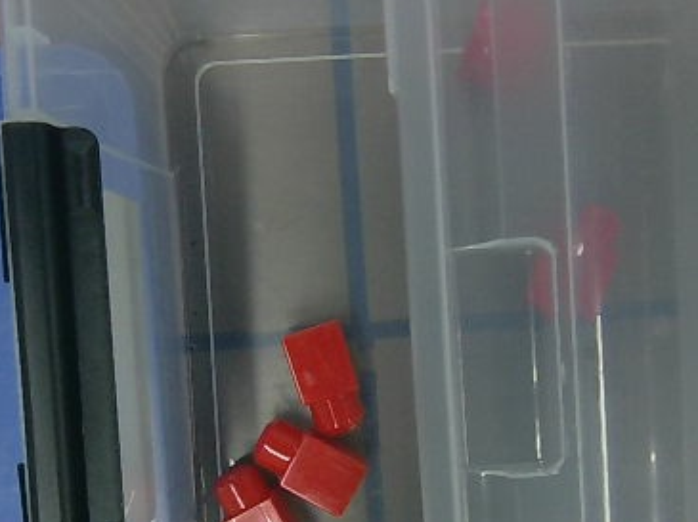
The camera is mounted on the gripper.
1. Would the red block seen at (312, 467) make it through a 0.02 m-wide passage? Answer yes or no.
No
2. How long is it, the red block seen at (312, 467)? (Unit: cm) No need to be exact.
close to 6 cm
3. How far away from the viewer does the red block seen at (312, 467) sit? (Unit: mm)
Approximately 457 mm.
